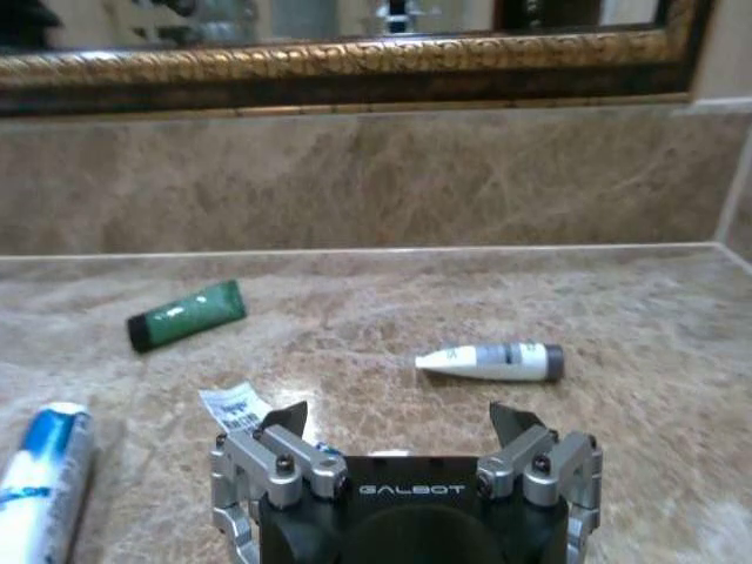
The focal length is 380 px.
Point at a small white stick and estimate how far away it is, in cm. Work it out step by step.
Position in the image: (491, 361)
Edge pixels: (415, 361), (563, 361)
Size in pixels = 563 - 415 = 148 px
Physical size ≈ 11.5 cm
Distance = focal length * physical size / size in pixels = 380 * 11.5 / 148 = 29.5 cm
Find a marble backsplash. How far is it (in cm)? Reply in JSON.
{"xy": [377, 176], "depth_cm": 44.0}
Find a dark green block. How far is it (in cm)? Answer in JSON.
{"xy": [189, 314], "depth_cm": 35.9}
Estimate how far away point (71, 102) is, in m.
0.420
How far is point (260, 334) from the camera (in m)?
0.364
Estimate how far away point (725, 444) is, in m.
0.260
